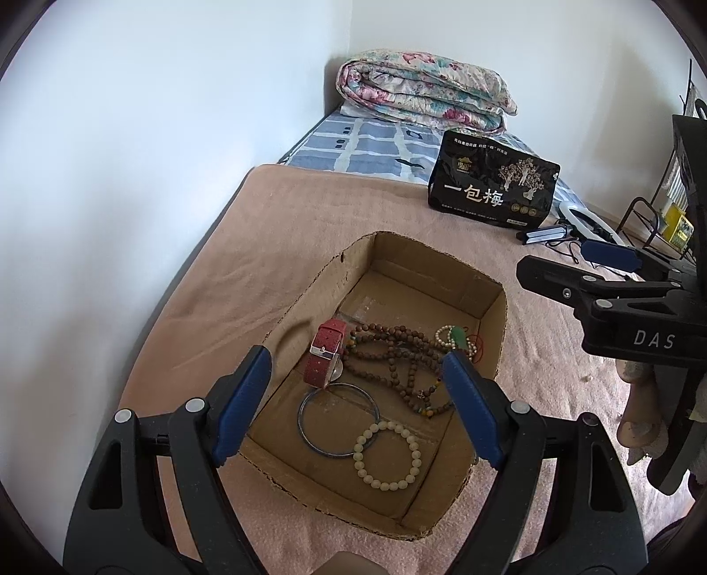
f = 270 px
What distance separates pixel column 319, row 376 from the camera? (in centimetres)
20.0
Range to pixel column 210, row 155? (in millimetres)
344
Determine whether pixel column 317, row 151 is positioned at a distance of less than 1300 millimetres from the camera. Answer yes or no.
yes
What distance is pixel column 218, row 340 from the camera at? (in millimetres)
255
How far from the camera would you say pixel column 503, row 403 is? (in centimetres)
7.3
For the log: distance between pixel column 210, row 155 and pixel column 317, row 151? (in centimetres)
37.2
